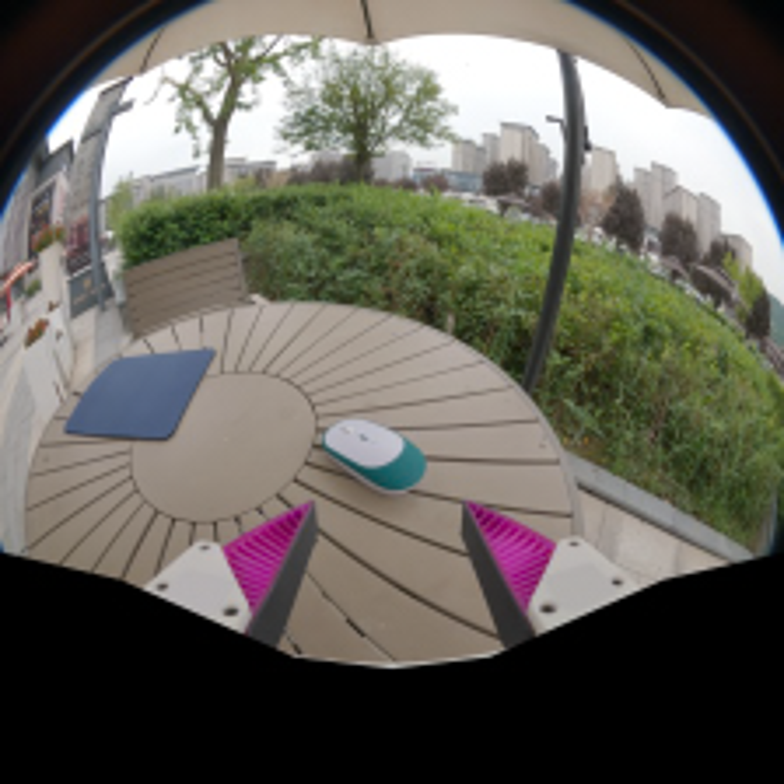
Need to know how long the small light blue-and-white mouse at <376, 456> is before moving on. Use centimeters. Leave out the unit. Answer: 10.3
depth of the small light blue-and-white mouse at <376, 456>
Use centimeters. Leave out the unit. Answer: 26.2
